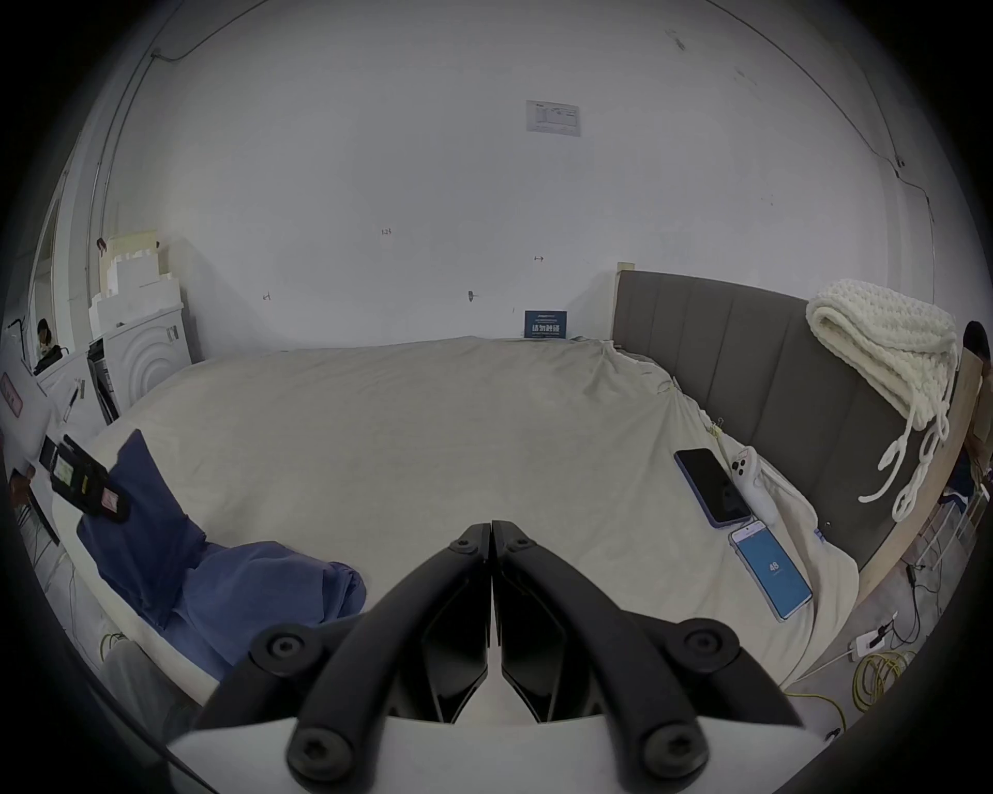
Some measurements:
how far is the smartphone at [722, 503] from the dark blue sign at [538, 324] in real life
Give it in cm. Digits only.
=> 99.3
